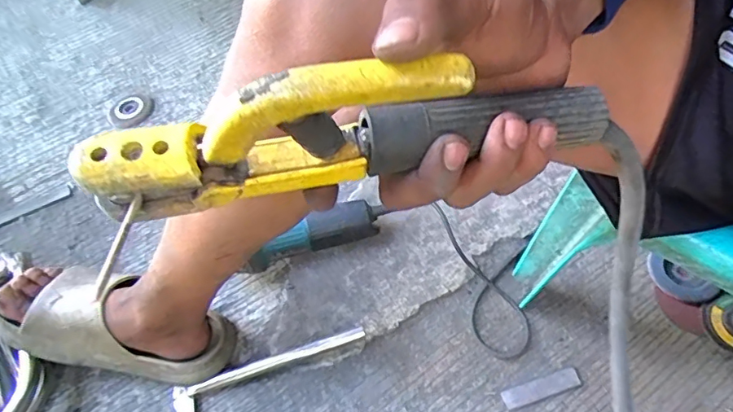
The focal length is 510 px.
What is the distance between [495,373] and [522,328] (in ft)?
0.235

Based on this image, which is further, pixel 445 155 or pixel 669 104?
pixel 669 104

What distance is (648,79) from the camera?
0.341 meters

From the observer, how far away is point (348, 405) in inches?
25.13

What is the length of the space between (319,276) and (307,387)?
15.2 centimetres

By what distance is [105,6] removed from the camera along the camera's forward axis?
3.570 ft

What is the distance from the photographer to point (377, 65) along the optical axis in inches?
7.21

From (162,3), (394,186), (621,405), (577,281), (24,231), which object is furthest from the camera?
(162,3)

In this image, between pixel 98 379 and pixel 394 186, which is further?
pixel 98 379

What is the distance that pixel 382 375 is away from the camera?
0.654m

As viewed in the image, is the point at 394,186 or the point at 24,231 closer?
the point at 394,186

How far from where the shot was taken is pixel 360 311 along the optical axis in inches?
27.32

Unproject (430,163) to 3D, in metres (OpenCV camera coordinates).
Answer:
(0.029, -0.019, 0.231)

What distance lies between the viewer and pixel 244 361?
26.39 inches

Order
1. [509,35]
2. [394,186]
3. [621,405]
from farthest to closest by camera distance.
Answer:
1. [621,405]
2. [394,186]
3. [509,35]

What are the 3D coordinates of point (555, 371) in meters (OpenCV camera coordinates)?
(0.240, 0.210, 0.644)

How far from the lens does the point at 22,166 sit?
0.877 meters

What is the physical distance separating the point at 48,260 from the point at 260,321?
1.152ft

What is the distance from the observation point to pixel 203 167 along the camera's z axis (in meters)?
0.228

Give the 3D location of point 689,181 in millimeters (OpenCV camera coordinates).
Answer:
(244, -19, 384)

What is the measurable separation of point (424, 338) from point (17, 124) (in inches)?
32.46

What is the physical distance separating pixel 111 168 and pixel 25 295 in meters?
0.533

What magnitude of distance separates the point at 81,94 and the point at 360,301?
0.677m
